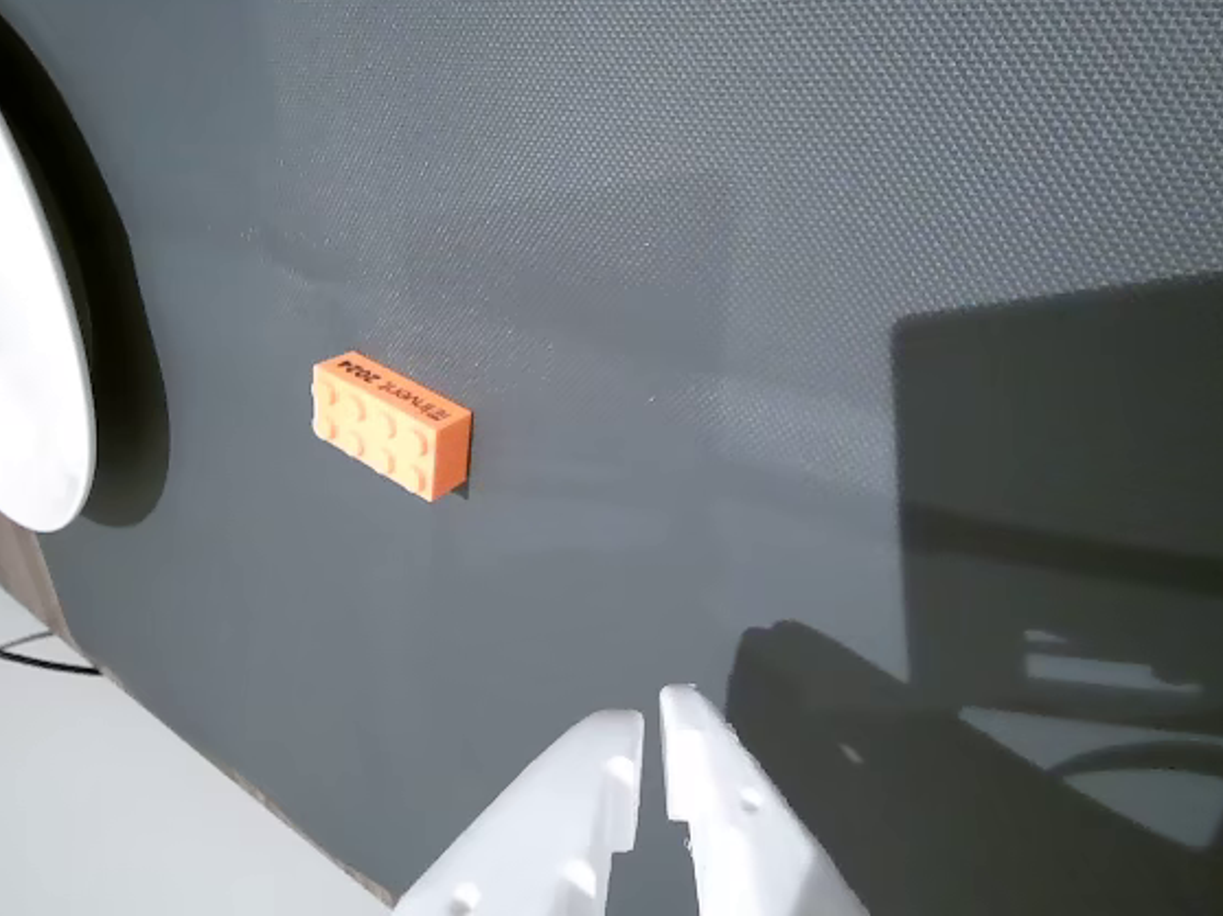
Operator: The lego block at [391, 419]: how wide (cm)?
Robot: 2.0cm
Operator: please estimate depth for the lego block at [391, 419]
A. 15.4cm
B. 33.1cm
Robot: A
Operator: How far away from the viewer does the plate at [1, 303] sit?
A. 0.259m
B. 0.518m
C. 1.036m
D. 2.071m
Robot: A
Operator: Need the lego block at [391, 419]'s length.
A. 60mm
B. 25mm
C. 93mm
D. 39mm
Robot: D
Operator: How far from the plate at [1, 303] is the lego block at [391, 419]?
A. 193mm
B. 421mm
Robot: A
